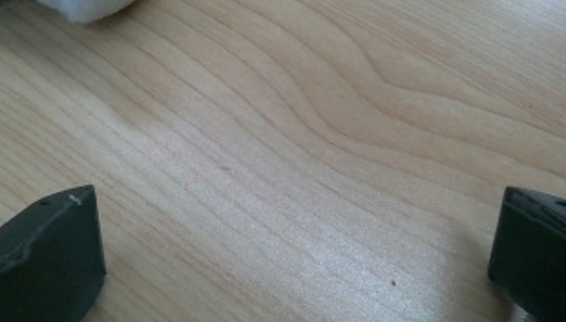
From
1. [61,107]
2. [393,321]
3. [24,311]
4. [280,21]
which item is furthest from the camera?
[280,21]

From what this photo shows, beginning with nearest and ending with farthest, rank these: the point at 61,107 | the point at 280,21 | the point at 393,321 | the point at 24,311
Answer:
the point at 24,311
the point at 393,321
the point at 61,107
the point at 280,21

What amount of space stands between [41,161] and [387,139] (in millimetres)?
99

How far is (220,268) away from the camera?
0.096m

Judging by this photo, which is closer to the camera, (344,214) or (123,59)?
(344,214)

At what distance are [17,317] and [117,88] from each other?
0.080m

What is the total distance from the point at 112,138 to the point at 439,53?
106 mm

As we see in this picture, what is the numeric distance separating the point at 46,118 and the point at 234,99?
0.056 meters

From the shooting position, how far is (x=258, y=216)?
103 millimetres

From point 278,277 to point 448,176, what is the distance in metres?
0.055

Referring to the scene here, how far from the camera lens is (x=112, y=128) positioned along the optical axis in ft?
0.373

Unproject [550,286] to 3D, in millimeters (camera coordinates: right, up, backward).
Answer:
(47, -22, -72)

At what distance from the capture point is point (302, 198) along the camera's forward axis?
106 millimetres

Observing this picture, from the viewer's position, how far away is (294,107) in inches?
4.74

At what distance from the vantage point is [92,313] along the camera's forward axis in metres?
0.089

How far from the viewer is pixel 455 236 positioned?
10.3 centimetres

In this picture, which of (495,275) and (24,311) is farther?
(495,275)

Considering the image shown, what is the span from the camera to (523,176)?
11.3 cm

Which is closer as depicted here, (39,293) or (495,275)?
(39,293)

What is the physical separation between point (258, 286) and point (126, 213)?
0.039m

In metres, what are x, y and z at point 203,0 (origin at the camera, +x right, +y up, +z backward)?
(-0.028, 0.056, -0.140)

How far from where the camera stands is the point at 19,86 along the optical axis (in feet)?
0.392

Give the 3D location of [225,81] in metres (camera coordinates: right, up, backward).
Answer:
(-0.018, 0.025, -0.124)
